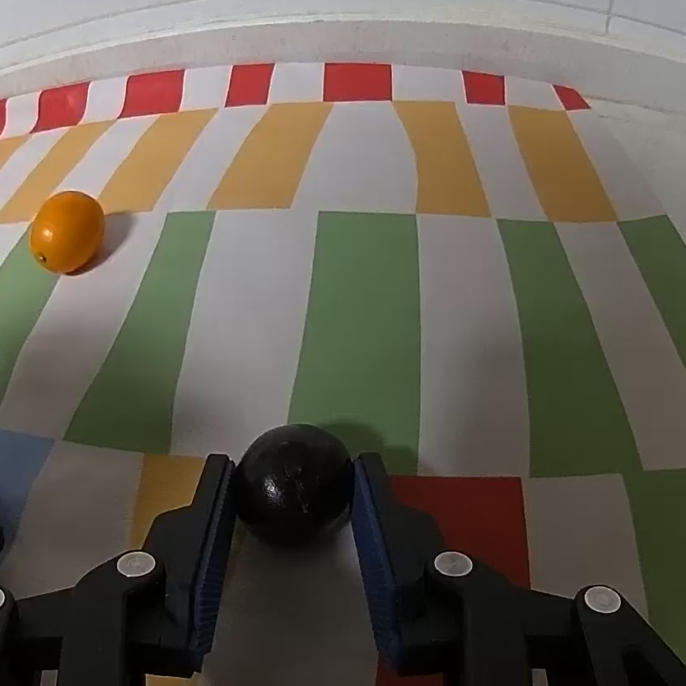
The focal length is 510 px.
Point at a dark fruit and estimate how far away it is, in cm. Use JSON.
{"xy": [291, 484], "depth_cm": 10.8}
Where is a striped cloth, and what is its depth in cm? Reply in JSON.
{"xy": [438, 268], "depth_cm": 18.0}
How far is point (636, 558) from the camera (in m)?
0.103
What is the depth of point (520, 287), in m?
0.170
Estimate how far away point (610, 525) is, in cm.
11.1
